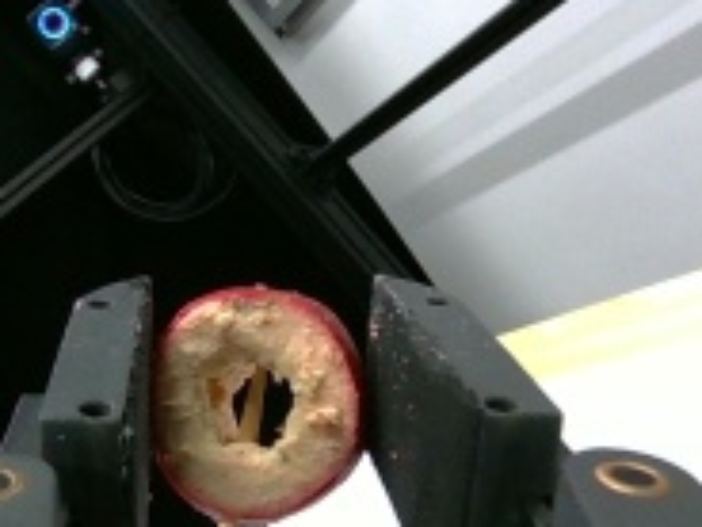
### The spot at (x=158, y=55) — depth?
Estimated at 145.5 centimetres.

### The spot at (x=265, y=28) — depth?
Estimated at 182.0 centimetres.

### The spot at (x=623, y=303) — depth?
Estimated at 52.5 centimetres.

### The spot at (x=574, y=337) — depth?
Estimated at 52.1 centimetres.

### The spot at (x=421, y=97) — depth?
Estimated at 133.4 centimetres.

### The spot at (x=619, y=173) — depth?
Estimated at 162.5 centimetres.

